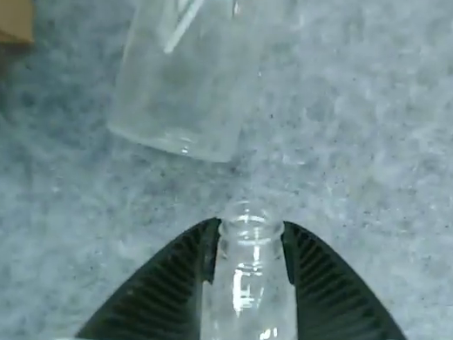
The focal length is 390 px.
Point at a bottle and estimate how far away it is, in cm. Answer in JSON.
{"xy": [210, 7], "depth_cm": 14.7}
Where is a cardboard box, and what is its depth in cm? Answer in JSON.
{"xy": [9, 11], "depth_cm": 12.6}
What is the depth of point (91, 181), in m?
0.150
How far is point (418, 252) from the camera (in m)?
0.167
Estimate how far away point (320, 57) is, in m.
0.153
